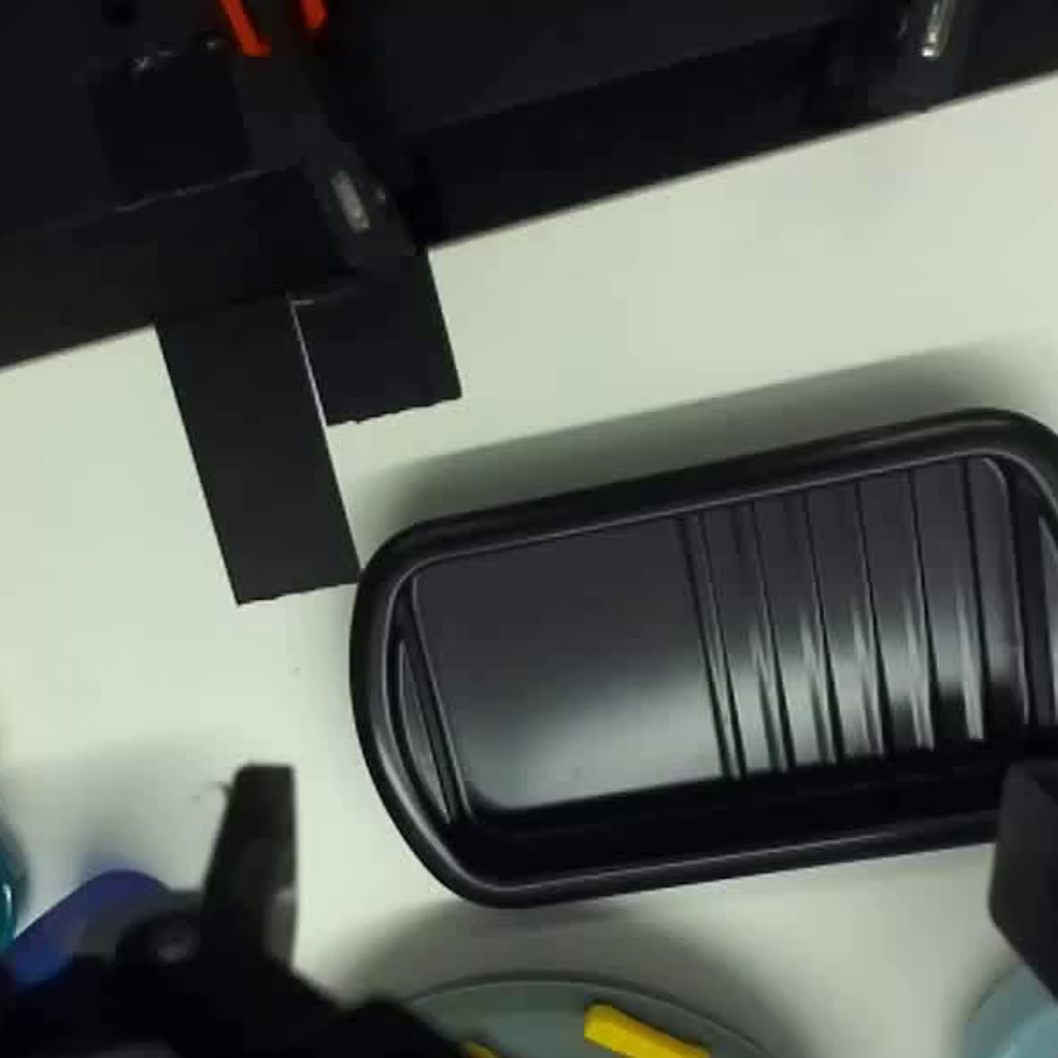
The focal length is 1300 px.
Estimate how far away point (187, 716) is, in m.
0.521
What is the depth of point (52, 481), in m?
0.495
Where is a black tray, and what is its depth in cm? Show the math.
Position in the image: (719, 668)
Opposite edges: (702, 467), (784, 867)
Size in the image = √((784 - 702)² + (867 - 467)²) = 408 px
True size ≈ 14.9 cm
Distance = focal length · true size / size in the image = 1300 · 14.9 / 408 = 47.5 cm
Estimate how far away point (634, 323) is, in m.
0.444
